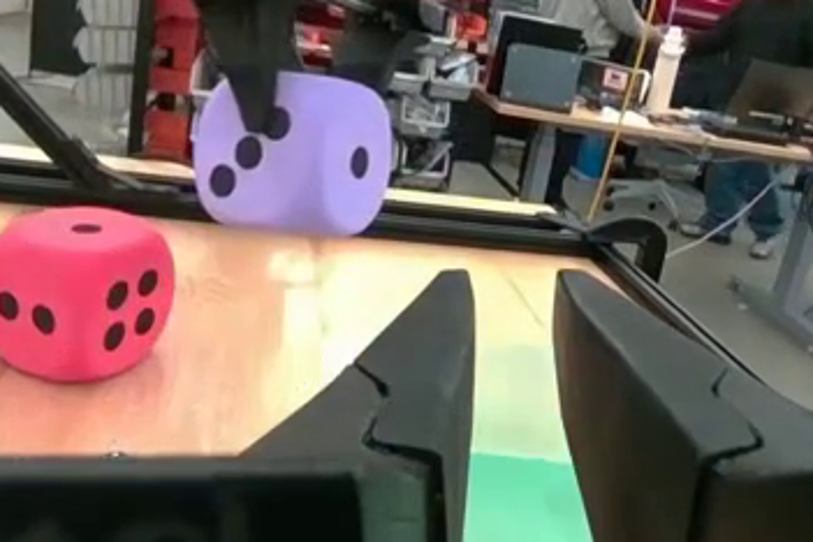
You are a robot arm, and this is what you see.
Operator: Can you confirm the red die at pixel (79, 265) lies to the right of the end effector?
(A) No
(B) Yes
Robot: (A)
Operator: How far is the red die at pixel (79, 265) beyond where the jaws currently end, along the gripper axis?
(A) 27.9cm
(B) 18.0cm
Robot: (A)
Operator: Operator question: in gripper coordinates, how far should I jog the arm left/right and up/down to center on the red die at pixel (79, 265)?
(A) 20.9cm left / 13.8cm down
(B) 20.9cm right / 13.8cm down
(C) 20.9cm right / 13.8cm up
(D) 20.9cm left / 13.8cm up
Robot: (A)
